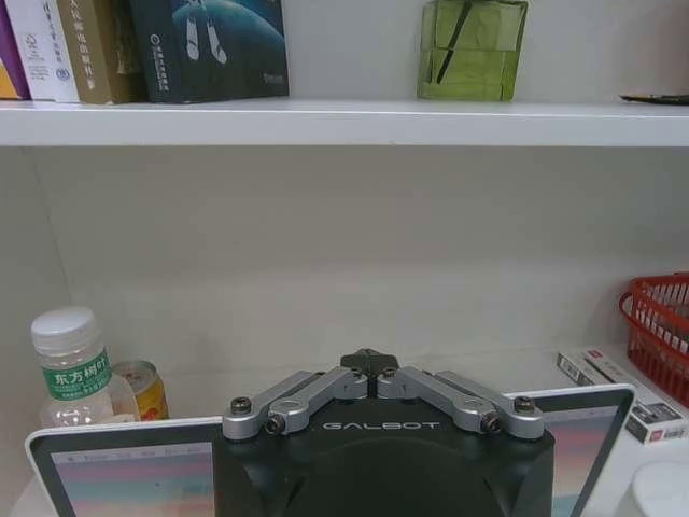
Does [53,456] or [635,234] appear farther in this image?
[635,234]

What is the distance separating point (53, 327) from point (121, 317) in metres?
0.242

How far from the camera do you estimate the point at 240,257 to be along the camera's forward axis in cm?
50.9

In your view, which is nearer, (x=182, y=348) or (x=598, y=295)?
(x=182, y=348)

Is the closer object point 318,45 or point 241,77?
point 241,77

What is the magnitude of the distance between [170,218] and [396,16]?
32.4 centimetres

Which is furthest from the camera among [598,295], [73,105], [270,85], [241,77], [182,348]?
[598,295]

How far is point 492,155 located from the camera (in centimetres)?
50.2

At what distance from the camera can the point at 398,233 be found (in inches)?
20.66

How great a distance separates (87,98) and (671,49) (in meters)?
0.589

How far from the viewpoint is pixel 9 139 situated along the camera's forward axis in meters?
0.213

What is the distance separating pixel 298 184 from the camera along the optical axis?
484mm

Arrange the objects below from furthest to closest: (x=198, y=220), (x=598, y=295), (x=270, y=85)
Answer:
(x=598, y=295)
(x=198, y=220)
(x=270, y=85)

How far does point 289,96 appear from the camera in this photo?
428mm

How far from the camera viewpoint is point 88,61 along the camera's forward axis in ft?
0.777

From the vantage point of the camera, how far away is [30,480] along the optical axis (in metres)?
0.409

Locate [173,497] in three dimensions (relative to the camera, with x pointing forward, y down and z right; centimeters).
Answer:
(21.2, 11.7, -8.7)

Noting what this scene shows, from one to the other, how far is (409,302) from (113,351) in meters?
0.385

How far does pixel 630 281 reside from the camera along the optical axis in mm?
605

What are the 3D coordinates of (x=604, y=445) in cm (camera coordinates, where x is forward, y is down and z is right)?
(24.4, 10.5, 14.9)

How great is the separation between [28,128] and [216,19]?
14.9 cm

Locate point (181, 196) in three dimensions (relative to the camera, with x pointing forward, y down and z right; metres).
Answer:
(0.471, -0.076, -0.185)

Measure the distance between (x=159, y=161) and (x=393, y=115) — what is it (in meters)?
0.318
